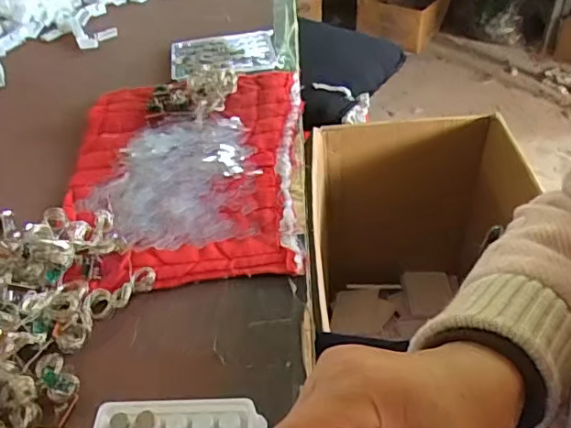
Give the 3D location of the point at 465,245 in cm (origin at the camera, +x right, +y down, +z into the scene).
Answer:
(37.7, 6.5, 113.1)

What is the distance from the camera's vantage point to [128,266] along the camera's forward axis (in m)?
0.44

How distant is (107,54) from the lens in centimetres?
74.6

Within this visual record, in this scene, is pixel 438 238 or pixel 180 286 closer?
pixel 180 286

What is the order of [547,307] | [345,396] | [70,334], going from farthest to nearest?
[70,334] > [547,307] > [345,396]

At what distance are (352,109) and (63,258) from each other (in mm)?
690

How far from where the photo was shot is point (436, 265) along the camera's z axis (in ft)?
3.82

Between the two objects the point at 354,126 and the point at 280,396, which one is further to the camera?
the point at 354,126

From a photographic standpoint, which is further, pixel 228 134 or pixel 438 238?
pixel 438 238

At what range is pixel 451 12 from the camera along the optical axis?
2.14 m

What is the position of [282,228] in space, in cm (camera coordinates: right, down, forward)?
(-0.2, 1.3, 46.2)

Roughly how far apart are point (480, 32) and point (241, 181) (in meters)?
1.85

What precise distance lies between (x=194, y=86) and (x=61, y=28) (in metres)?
0.35

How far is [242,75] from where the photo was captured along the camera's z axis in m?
0.65

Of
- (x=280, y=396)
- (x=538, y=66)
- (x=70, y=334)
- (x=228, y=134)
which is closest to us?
(x=280, y=396)

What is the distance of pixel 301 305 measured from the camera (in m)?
0.41

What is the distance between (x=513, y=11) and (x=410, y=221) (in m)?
1.38

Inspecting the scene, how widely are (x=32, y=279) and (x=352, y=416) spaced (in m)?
0.32

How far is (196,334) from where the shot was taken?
0.39 metres

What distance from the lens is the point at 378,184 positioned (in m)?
1.03

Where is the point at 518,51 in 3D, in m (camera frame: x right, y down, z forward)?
(0.879, -0.613, 2.041)

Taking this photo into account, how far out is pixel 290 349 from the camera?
37.9cm

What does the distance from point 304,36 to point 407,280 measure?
1.897 feet
